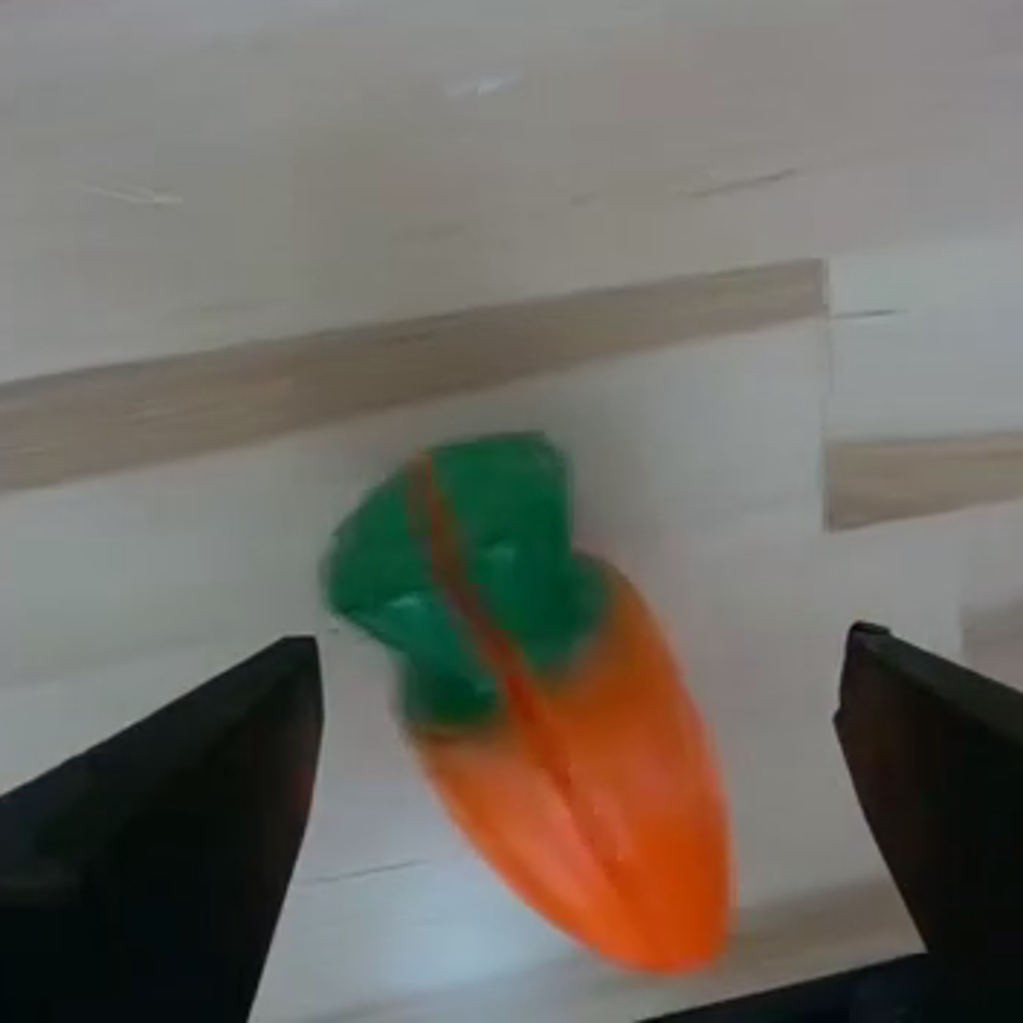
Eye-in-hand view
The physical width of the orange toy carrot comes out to 3.5 cm.
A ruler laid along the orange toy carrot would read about 7.5 cm.
